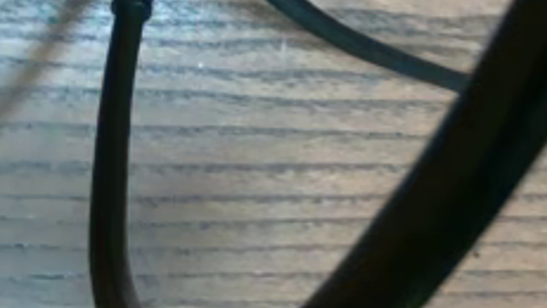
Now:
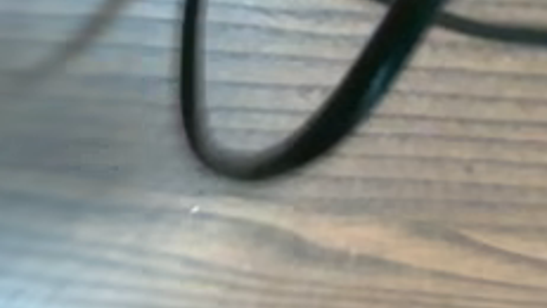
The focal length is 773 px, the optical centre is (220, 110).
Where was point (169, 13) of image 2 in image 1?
[97, 80]
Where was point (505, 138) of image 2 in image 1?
[518, 215]
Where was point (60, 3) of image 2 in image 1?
out of view
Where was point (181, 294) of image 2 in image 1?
out of view
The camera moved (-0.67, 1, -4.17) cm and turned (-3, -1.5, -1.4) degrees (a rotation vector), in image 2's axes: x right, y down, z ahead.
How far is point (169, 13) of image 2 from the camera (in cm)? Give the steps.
Same point in image 1: (97, 80)
Lens distortion: small
Corrected for the turn = (97, 80) rotated by (3, 1.5, 1.4) degrees = (119, 37)
Disparity in x = 119 - 169 = -50 px
Pixels from centre = 119 - 220 = -101 px
Depth = (focal length × move right - pixels from centre × move ahead) / disparity = (773 × (-0.67) - (-101) × (-4.17)) / (-50) = (-517.91 - 421.17) / (-50) = -939.08 / (-50) = 18.8 cm
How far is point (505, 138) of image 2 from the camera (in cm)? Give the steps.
Same point in image 1: (518, 215)
Lens distortion: small
Corrected for the turn = (518, 215) rotated by (3, 1.5, 1.4) degrees = (537, 182)
Disparity in y = 182 - 138 = 44 px
Pixels from centre = 182 - 110 = 72 px
Depth = (focal length × move down - pixels from centre × move ahead) / disparity = (773 × 1 - 72 × (-4.17)) / 44 = (773 - (-300.24)) / 44 = 1073.24 / 44 = 24.4 cm
